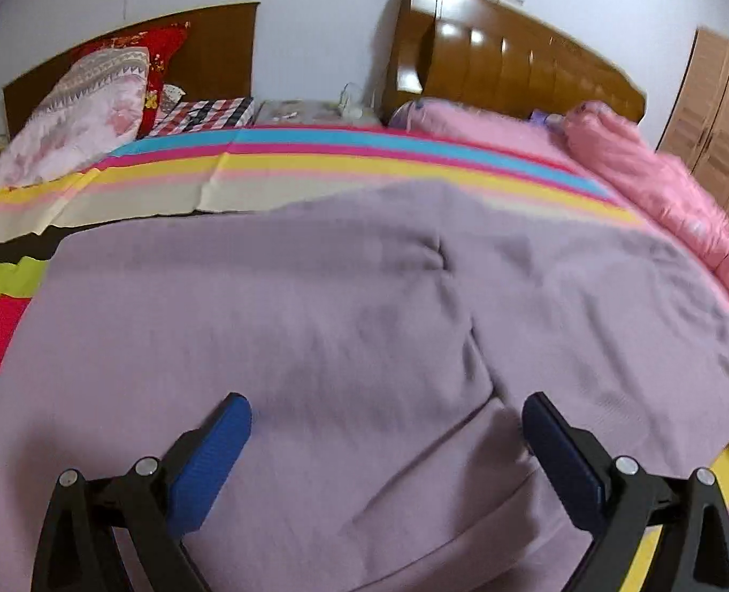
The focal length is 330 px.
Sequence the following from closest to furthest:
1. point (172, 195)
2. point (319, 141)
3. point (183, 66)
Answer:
point (172, 195), point (319, 141), point (183, 66)

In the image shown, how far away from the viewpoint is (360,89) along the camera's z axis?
126.7cm

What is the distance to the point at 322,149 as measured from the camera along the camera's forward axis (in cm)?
32.6

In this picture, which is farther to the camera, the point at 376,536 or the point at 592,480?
the point at 376,536

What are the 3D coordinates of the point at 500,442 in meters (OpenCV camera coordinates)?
(0.053, 0.057, 0.112)

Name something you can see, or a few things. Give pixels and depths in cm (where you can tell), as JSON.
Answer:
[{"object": "pants", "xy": [368, 328]}, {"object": "striped sheet", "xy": [293, 162], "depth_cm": 29.3}]

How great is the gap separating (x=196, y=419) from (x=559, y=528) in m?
0.146

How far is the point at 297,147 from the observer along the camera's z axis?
32.5cm

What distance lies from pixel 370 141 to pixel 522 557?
1.319 feet

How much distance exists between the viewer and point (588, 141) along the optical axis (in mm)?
885

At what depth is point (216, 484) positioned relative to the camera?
0.080 m

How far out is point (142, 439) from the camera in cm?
9.8

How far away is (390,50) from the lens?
1.150 metres

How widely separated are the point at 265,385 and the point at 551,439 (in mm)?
104

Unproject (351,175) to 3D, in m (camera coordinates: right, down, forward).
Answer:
(-0.012, -0.108, 0.284)

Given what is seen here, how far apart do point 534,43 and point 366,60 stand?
2.637 feet

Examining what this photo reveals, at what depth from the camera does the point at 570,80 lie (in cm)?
116.7

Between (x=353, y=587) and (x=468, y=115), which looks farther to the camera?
(x=468, y=115)
